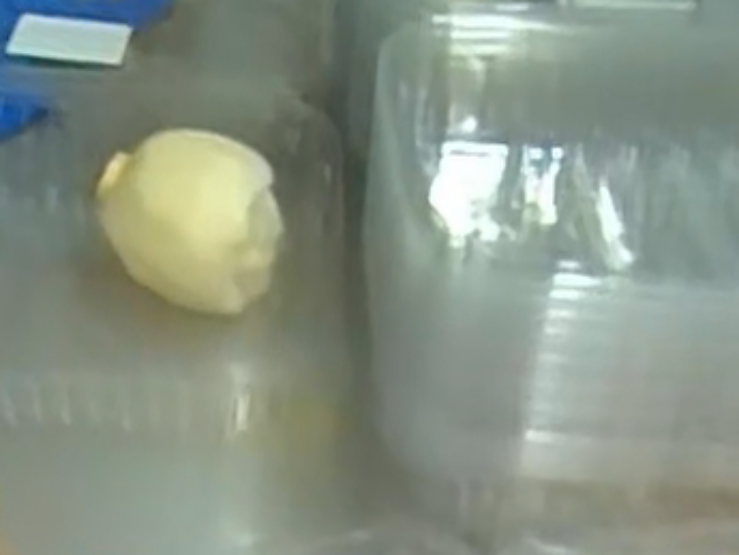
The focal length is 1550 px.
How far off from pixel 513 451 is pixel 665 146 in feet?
0.62

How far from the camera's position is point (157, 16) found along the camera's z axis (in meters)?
0.89

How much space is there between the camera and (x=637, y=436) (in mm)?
549

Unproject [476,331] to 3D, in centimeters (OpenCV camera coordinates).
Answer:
(3.6, 1.8, 52.7)

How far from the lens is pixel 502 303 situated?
0.52 meters

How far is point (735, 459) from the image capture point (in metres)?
0.56

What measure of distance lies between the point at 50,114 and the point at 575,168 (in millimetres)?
265

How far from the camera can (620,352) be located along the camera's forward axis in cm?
52.8

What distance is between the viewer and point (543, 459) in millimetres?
555

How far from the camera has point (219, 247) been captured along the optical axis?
679 millimetres

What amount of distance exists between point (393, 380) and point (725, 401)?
0.11 metres

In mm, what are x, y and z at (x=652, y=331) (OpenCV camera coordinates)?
(94, 17, 523)

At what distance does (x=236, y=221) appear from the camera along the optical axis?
67.7 centimetres

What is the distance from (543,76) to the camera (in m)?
0.69

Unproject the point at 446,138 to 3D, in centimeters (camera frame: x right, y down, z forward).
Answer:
(3.3, -6.0, 65.9)

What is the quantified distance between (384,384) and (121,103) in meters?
0.26

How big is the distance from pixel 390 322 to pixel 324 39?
1.010 feet
